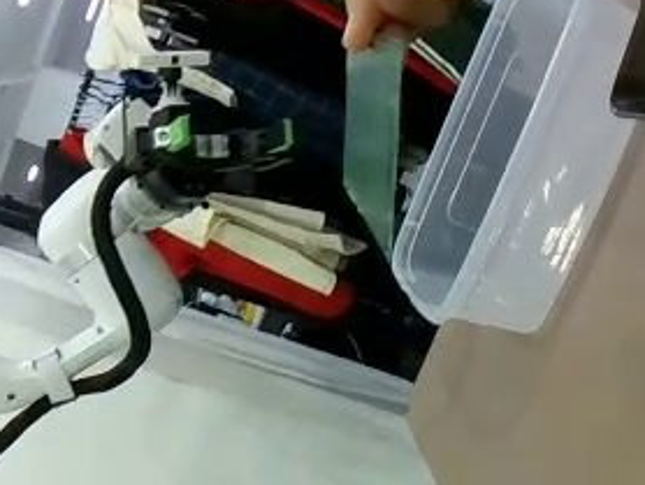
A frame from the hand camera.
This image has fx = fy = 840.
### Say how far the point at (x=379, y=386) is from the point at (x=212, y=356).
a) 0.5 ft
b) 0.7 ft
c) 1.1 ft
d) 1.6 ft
d

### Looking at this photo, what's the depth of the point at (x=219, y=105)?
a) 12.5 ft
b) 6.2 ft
b

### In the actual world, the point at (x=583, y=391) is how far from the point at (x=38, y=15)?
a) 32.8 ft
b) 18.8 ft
b

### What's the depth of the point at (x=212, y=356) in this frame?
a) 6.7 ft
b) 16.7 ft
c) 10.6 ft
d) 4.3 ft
a

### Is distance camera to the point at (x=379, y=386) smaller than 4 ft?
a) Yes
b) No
b

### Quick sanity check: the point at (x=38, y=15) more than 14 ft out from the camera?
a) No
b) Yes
b

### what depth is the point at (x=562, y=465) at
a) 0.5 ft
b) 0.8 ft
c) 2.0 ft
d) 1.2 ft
c

